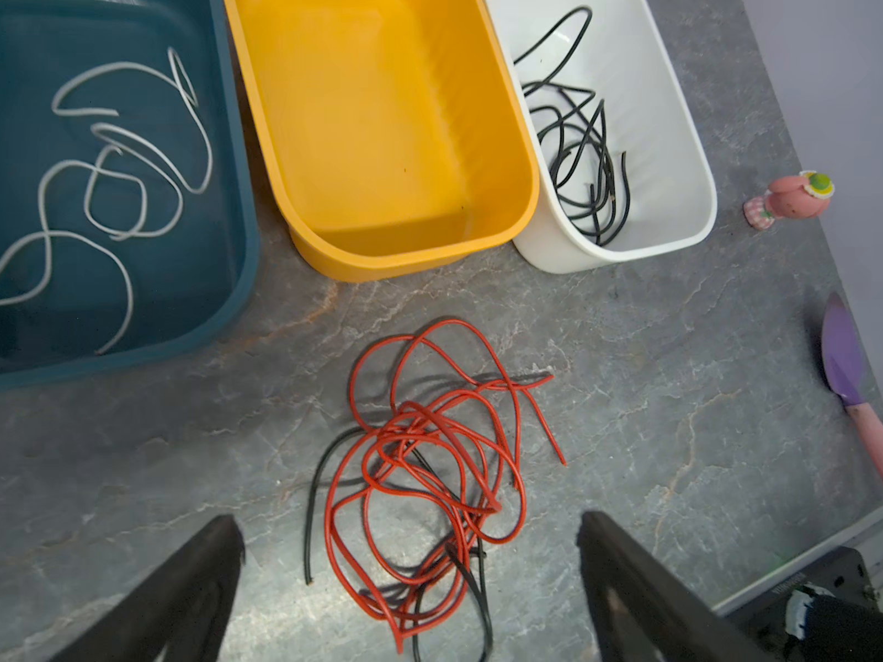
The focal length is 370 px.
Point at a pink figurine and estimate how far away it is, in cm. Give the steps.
Position in the image: (797, 196)
Edge pixels: (782, 177), (794, 218)
Size in the image = sqrt((794 - 782)^2 + (218 - 177)^2) = 43 px
Real size: about 4.0 cm
Distance = focal length * real size / size in the image = 370 * 4.0 / 43 = 34.4 cm
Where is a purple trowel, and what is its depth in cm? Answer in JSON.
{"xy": [841, 350], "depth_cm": 39.5}
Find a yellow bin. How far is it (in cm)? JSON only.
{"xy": [396, 139], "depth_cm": 28.4}
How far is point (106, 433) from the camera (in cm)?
20.0
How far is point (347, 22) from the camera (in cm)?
29.0
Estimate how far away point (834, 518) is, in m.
0.36
